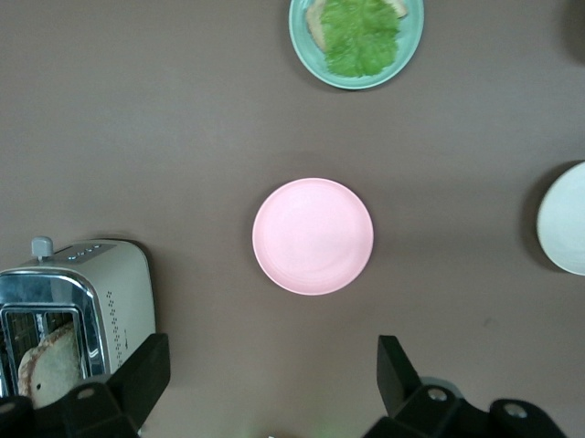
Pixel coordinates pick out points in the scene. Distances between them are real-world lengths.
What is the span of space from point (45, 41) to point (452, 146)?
672mm

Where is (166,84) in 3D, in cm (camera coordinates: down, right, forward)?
(-22.3, -20.6, 56.5)

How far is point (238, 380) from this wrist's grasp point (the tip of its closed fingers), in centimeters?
56.4

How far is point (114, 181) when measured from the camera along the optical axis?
59.6 cm

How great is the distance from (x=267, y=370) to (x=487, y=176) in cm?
52.1

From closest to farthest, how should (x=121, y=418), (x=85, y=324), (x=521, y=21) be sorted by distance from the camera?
1. (x=121, y=418)
2. (x=85, y=324)
3. (x=521, y=21)

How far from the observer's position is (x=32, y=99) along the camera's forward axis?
571mm

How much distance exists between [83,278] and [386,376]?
449 mm

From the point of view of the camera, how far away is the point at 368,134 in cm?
57.9

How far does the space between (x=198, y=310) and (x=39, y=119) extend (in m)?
0.415

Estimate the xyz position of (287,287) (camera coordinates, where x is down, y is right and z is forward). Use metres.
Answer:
(0.112, -0.014, 0.610)

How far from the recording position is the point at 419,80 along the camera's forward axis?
0.562 m

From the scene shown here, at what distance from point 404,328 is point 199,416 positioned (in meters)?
0.428

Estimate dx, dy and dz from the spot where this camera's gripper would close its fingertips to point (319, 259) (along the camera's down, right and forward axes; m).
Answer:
(0.001, 0.052, 0.452)

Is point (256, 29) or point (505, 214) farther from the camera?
point (505, 214)

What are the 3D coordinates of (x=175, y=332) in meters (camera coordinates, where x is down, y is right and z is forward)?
(0.202, -0.221, 0.649)

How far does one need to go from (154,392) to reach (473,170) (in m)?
0.593

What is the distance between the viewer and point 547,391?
2.182 feet

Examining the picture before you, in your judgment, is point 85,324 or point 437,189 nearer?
point 85,324

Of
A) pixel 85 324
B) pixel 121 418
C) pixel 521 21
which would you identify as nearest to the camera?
pixel 121 418

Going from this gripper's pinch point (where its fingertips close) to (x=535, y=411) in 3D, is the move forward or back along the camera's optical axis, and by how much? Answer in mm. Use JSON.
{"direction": "back", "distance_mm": 70}

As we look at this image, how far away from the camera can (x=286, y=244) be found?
2.004 ft

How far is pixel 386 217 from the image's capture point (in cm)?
60.6

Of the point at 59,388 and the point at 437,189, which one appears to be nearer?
the point at 59,388

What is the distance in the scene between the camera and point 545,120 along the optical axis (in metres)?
0.572

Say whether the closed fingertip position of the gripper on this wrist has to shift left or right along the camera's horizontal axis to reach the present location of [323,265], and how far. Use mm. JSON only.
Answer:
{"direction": "right", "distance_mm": 59}

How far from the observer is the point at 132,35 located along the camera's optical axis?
552mm
